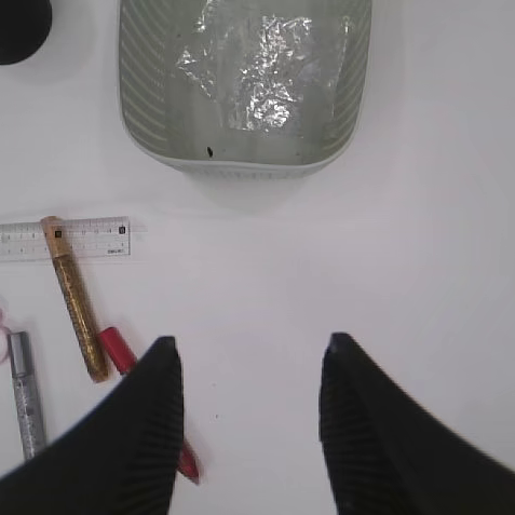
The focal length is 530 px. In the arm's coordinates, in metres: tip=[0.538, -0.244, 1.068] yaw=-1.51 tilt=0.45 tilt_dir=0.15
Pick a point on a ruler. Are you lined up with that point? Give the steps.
Ruler: pixel (106, 236)
Going straight down, the gripper lands at: (258, 279)
Offset right in the image ≈ -0.117 m
Offset up in the image ≈ 0.033 m
Image right, in the arm's axes = (cos(yaw), sin(yaw)) = (cos(-1.51), sin(-1.51)) = (0.061, -0.998)
Image up, in the arm's axes = (-sin(yaw), cos(yaw)) = (0.998, 0.061)
Move = offset right * image right + offset up * image up = -0.117 * (0.061, -0.998) + 0.033 * (0.998, 0.061) = (0.026, 0.119) m
New position = tip + move = (0.538, -0.244) + (0.026, 0.119) = (0.564, -0.125) m
Length of the move = sqrt(0.026^2 + 0.119^2) = 0.122 m
Lined up (within 0.02 m)? 0.122 >= 0.02, so no
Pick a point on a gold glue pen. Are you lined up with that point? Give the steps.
Gold glue pen: pixel (68, 272)
Going straight down, the gripper lands at: (258, 279)
Offset right in the image ≈ -0.142 m
Offset up in the image ≈ 0.006 m
Image right, in the arm's axes = (cos(yaw), sin(yaw)) = (cos(-1.51), sin(-1.51)) = (0.061, -0.998)
Image up, in the arm's axes = (-sin(yaw), cos(yaw)) = (0.998, 0.061)
Move = offset right * image right + offset up * image up = -0.142 * (0.061, -0.998) + 0.006 * (0.998, 0.061) = (-0.003, 0.142) m
New position = tip + move = (0.538, -0.244) + (-0.003, 0.142) = (0.535, -0.102) m
Length of the move = sqrt((-0.003)^2 + 0.142^2) = 0.142 m
Lined up (within 0.02 m)? 0.142 >= 0.02, so no
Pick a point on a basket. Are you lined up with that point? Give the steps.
Basket: pixel (171, 119)
Going straight down, the gripper lands at: (258, 279)
Offset right in the image ≈ -0.068 m
Offset up in the image ≈ 0.124 m
Image right, in the arm's axes = (cos(yaw), sin(yaw)) = (cos(-1.51), sin(-1.51)) = (0.061, -0.998)
Image up, in the arm's axes = (-sin(yaw), cos(yaw)) = (0.998, 0.061)
Move = offset right * image right + offset up * image up = -0.068 * (0.061, -0.998) + 0.124 * (0.998, 0.061) = (0.120, 0.075) m
New position = tip + move = (0.538, -0.244) + (0.120, 0.075) = (0.658, -0.169) m
Length of the move = sqrt(0.120^2 + 0.075^2) = 0.142 m
Lined up (within 0.02 m)? 0.142 >= 0.02, so no
